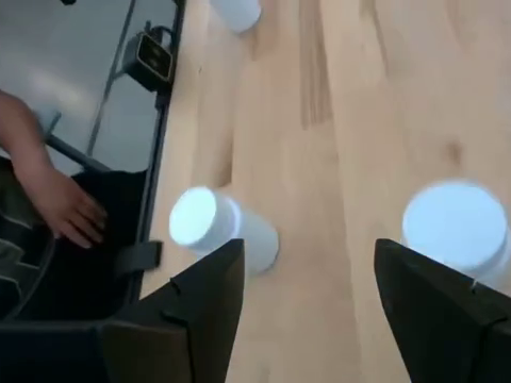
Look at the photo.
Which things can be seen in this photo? White cylindrical containers on a wooden table, black gripper fingers, a person's hand and some dark equipment beside the table.
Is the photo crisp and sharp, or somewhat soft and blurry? Somewhat soft and blurry
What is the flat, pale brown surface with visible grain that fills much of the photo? A wooden tabletop
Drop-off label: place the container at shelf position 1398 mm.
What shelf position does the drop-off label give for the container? 1398 mm
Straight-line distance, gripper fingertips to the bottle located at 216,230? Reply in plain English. roughly 10.5 cm
